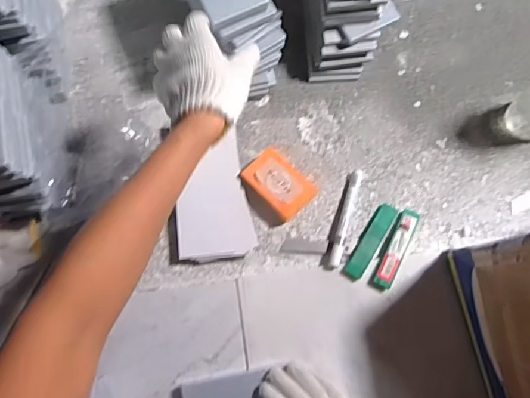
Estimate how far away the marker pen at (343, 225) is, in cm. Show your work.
Edges: (356, 169), (330, 270)
Real size parallel to the image plane ≈ 14.5 cm
Size in pixels = √((356 − 330)² + (270 − 169)²) = 104 px
Focal length ≈ 430 px
Distance from the camera = focal length × real size / size in pixels = 430 × 14.5 / 104 = 60.0 cm
